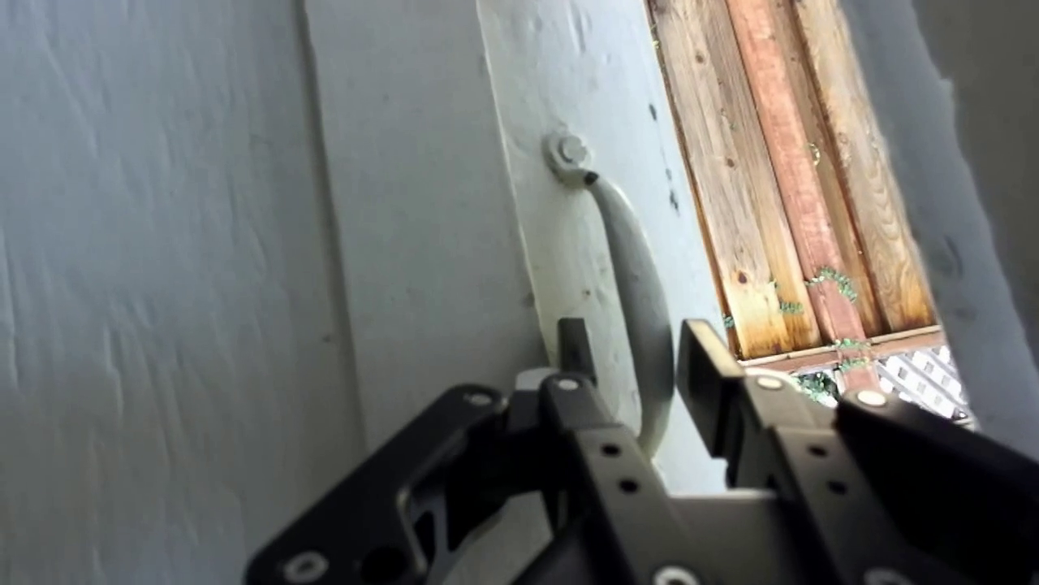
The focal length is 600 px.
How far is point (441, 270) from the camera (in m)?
0.155
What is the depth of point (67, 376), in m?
0.126
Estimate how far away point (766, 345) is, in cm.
184.5
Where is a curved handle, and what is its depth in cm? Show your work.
Position in the image: (640, 287)
Endpoints: (578, 139), (668, 419)
Apparent size = √((668 - 578)² + (419 - 139)²) = 294 px
Real size ≈ 8.7 cm
Depth = focal length · real size / apparent size = 600 · 8.7 / 294 = 17.8 cm
